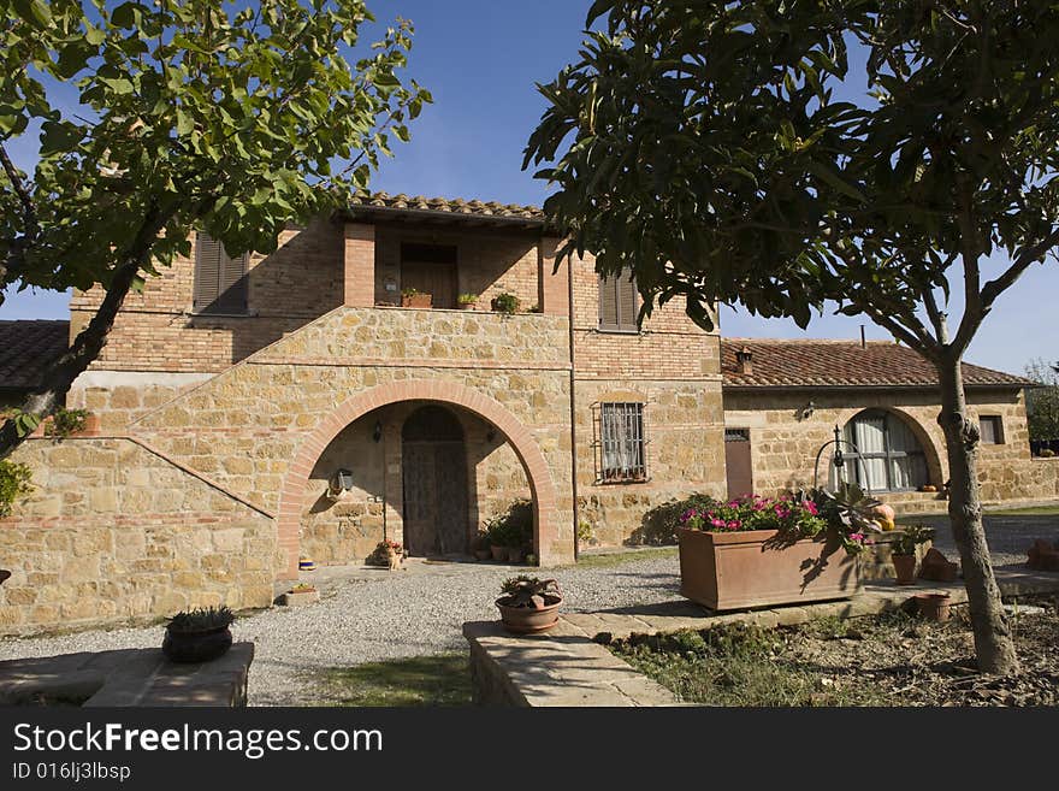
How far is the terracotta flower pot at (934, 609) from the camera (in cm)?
490.6
